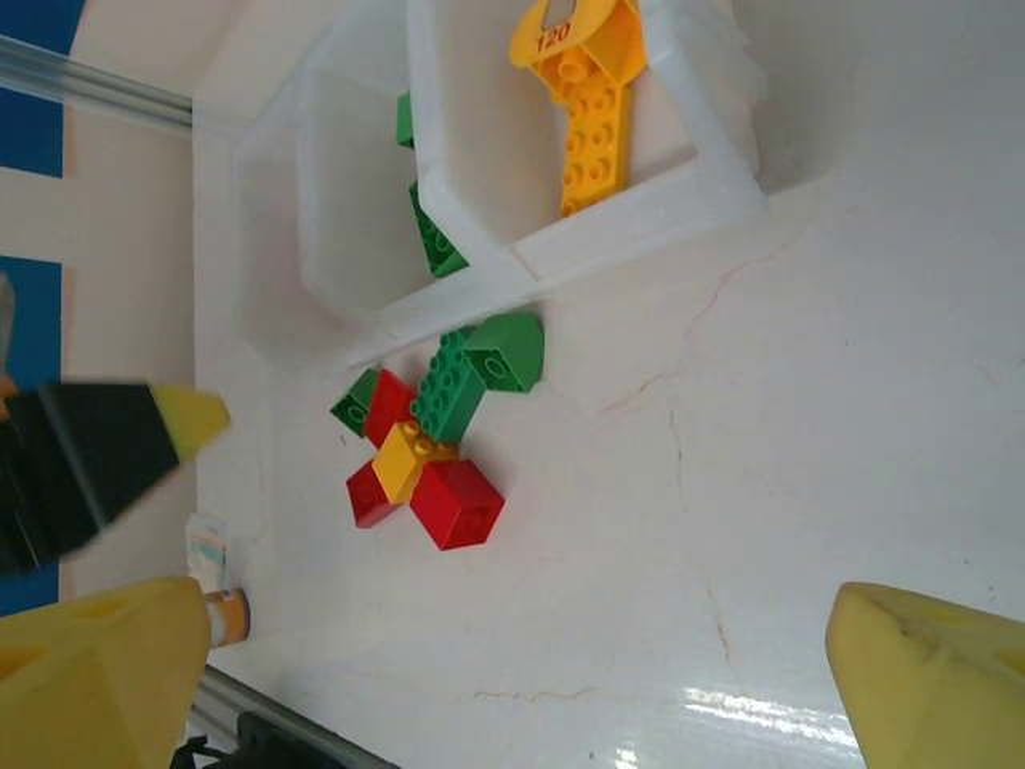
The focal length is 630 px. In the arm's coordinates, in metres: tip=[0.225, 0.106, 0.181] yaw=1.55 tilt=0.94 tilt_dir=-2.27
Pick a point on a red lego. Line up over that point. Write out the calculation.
Red lego: pixel (457, 505)
Spot straight below the gripper: (886, 508)
Gap right in the picture ≈ -0.196 m
Gap up in the picture ≈ -0.014 m
Picture right, in the arm's axes = (cos(yaw), sin(yaw)) = (cos(1.55), sin(1.55)) = (0.021, 1.000)
Picture up, in the arm's axes = (-sin(yaw), cos(yaw)) = (-1.000, 0.021)
Move = gap right × picture right + gap up × picture up = -0.196 × (0.021, 1.000) + (-0.014) × (-1.000, 0.021) = (0.010, -0.196) m
Goal = tip + move = (0.225, 0.106) + (0.010, -0.196) = (0.235, -0.090) m
Distance to move = √(0.010² + (-0.196)²) = 0.196 m
Lined up already (within 0.02 m)? 0.196 ≥ 0.02, so no
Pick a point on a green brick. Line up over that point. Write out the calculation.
Green brick: pixel (503, 351)
Spot straight below the gripper: (886, 508)
Gap right in the picture ≈ -0.159 m
Gap up in the picture ≈ 0.064 m
Picture right, in the arm's axes = (cos(yaw), sin(yaw)) = (cos(1.55), sin(1.55)) = (0.021, 1.000)
Picture up, in the arm's axes = (-sin(yaw), cos(yaw)) = (-1.000, 0.021)
Move = gap right × picture right + gap up × picture up = -0.159 × (0.021, 1.000) + 0.064 × (-1.000, 0.021) = (-0.067, -0.158) m
Goal = tip + move = (0.225, 0.106) + (-0.067, -0.158) = (0.158, -0.052) m
Distance to move = √((-0.067)² + (-0.158)²) = 0.172 m
Lined up already (within 0.02 m)? 0.172 ≥ 0.02, so no
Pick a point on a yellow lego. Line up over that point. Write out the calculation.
Yellow lego: pixel (407, 449)
Spot straight below the gripper: (886, 508)
Gap right in the picture ≈ -0.240 m
Gap up in the picture ≈ 0.014 m
Picture right, in the arm's axes = (cos(yaw), sin(yaw)) = (cos(1.55), sin(1.55)) = (0.021, 1.000)
Picture up, in the arm's axes = (-sin(yaw), cos(yaw)) = (-1.000, 0.021)
Move = gap right × picture right + gap up × picture up = -0.240 × (0.021, 1.000) + 0.014 × (-1.000, 0.021) = (-0.019, -0.240) m
Goal = tip + move = (0.225, 0.106) + (-0.019, -0.240) = (0.206, -0.134) m
Distance to move = √((-0.019)² + (-0.240)²) = 0.241 m
Lined up already (within 0.02 m)? 0.241 ≥ 0.02, so no
